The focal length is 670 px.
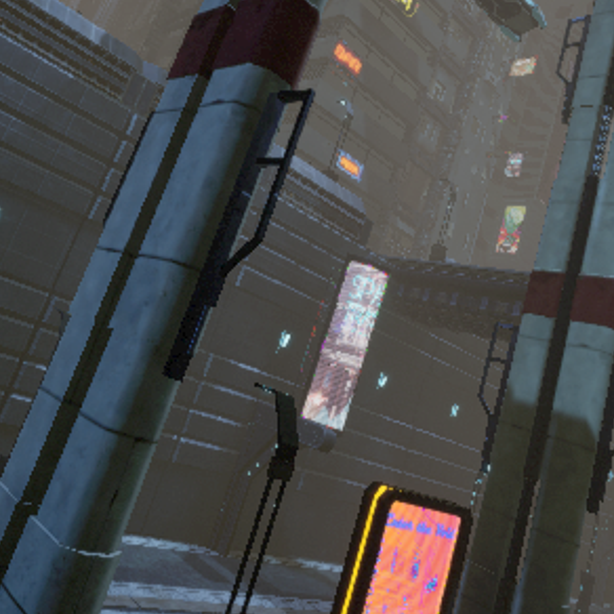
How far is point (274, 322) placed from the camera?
25.5 m

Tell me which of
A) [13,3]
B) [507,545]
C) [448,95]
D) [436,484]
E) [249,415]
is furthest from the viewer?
[448,95]

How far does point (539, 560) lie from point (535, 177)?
48642 millimetres

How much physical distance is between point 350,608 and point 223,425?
14.3 metres

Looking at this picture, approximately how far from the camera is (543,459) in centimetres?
1528

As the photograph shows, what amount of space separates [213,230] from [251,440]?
18016mm

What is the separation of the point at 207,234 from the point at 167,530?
1837 cm

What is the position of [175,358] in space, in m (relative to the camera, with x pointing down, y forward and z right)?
(0.47, 7.29, -1.38)

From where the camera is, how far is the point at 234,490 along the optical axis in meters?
24.8

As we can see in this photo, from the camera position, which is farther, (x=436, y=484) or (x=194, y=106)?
(x=436, y=484)

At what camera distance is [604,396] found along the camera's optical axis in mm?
15000

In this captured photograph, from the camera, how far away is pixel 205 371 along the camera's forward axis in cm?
2357

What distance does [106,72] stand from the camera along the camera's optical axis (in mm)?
19666

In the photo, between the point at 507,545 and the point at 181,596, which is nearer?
the point at 507,545

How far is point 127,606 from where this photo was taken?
56.2ft

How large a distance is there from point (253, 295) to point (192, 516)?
7517 mm

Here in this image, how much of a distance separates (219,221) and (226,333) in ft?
54.9

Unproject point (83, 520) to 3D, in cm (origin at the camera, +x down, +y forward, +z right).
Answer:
(201, 720, -222)

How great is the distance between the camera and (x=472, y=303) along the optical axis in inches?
1037

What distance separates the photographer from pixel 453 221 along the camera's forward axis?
52.8 m

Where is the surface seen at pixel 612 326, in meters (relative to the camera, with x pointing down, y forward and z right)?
(0.28, 15.07, 6.59)

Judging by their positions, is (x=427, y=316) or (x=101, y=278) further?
(x=427, y=316)

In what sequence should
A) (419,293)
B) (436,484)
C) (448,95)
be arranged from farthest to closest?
1. (448,95)
2. (436,484)
3. (419,293)
